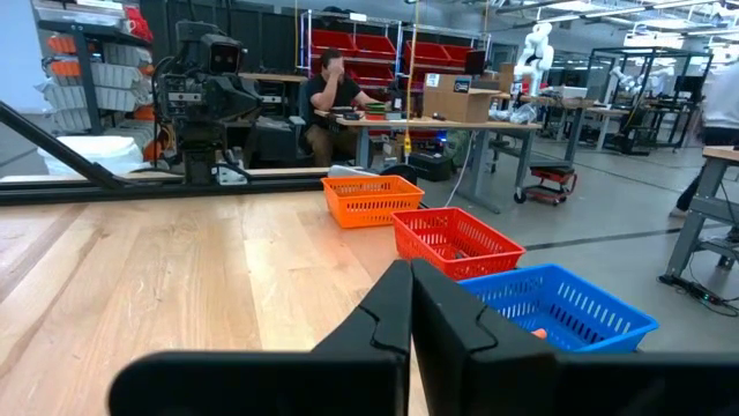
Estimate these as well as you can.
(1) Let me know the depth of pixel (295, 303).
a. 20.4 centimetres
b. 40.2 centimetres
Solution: b
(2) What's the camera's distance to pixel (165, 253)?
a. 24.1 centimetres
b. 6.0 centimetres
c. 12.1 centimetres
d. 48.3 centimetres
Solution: d
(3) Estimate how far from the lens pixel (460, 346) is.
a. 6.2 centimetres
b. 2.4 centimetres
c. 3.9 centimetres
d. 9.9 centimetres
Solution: a
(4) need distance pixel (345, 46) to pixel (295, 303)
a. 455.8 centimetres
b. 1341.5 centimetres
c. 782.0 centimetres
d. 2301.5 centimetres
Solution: a
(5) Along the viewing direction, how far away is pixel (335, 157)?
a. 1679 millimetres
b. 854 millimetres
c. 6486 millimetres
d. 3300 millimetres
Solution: d
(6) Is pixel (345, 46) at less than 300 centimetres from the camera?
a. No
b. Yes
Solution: a
